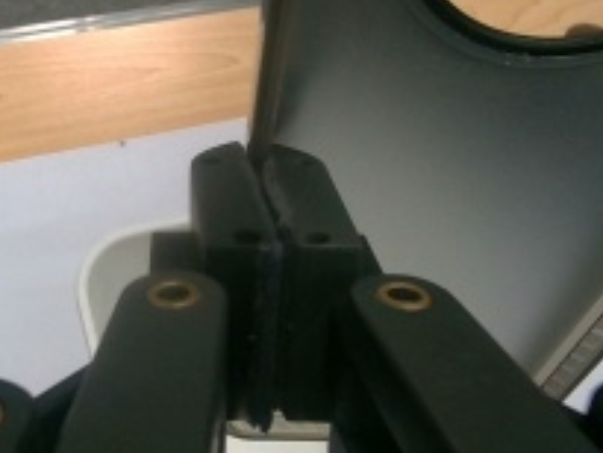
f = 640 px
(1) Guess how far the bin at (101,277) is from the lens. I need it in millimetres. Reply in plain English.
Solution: The scene depth at the bin at (101,277) is 180 mm.
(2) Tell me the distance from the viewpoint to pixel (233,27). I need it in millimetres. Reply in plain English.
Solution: By my estimate, pixel (233,27) is 409 mm from the camera.
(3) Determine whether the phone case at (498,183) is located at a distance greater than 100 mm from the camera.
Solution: yes
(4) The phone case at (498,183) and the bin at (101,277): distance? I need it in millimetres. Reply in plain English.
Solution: A string stretched from the phone case at (498,183) to the bin at (101,277) would measure 109 mm.
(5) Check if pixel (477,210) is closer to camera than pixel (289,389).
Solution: no
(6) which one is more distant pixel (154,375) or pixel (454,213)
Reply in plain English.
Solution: For pixel (154,375) versus pixel (454,213), the deeper object is pixel (454,213).
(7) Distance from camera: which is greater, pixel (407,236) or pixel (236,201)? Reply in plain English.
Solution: Between pixel (407,236) and pixel (236,201), the object deeper in the scene is pixel (407,236).
